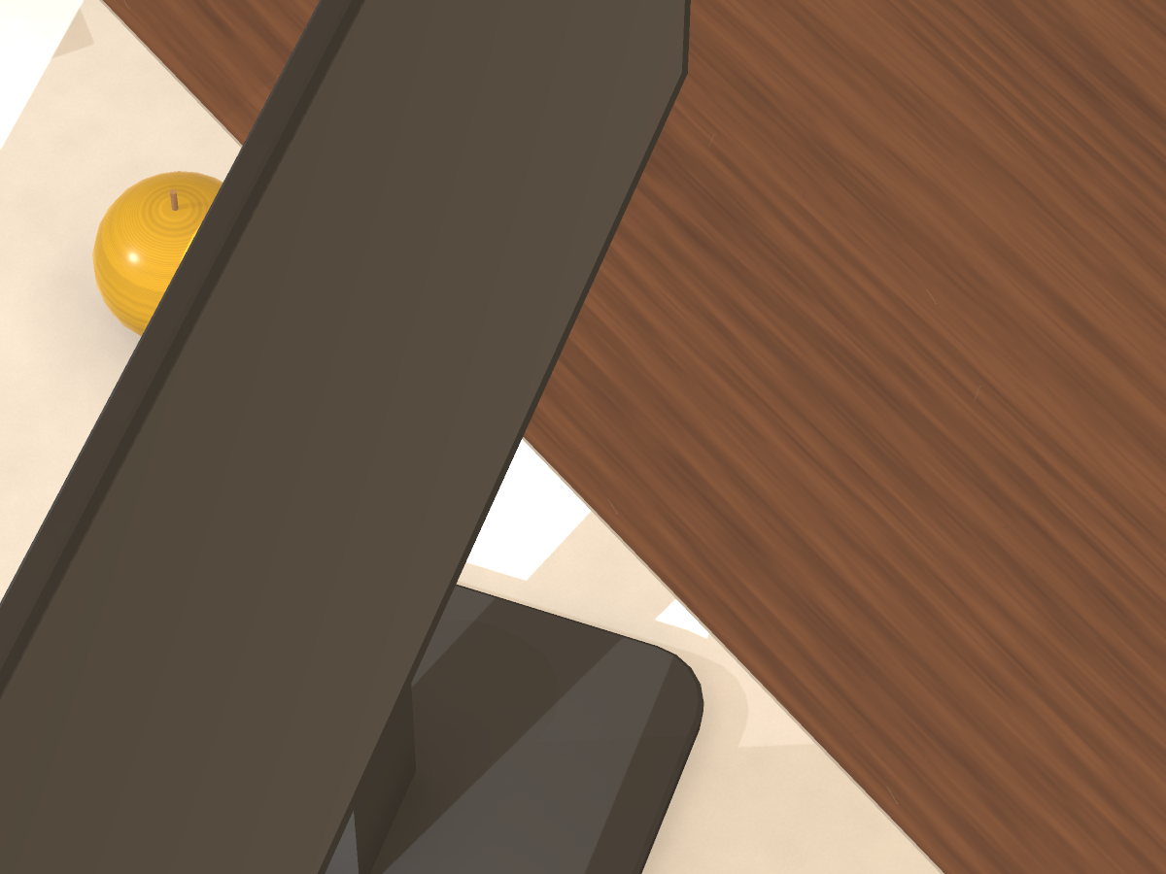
- measured depth of pixel [452, 602]: 1.51 meters
- camera range to pixel [736, 209]: 2.51 meters
- real distance pixel [126, 775] to pixel [707, 13]: 1.58 meters
- farther from camera (pixel [40, 757] vs pixel [707, 13]): pixel [707, 13]
- pixel [3, 190] depth estimate: 1.64 meters
